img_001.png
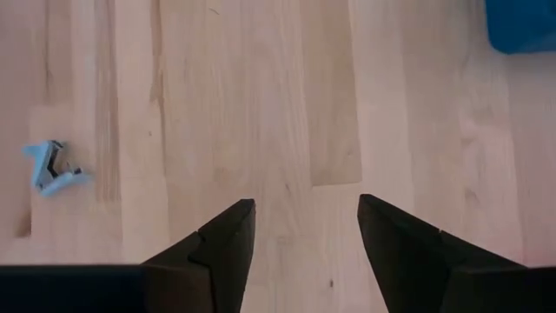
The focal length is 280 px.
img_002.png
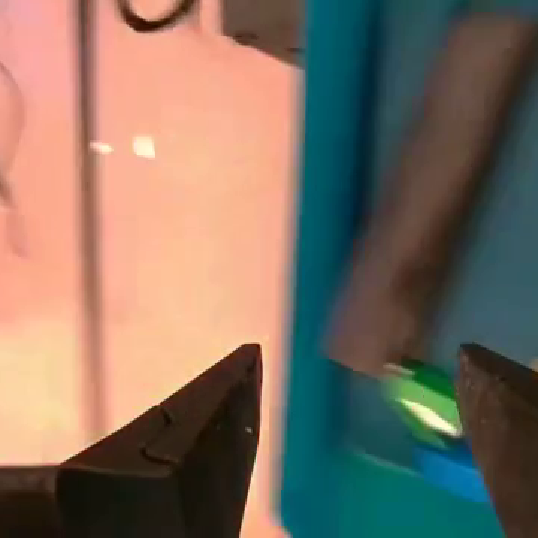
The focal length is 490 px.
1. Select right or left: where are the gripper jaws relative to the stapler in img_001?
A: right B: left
A
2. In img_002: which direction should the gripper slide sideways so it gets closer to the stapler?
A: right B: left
A
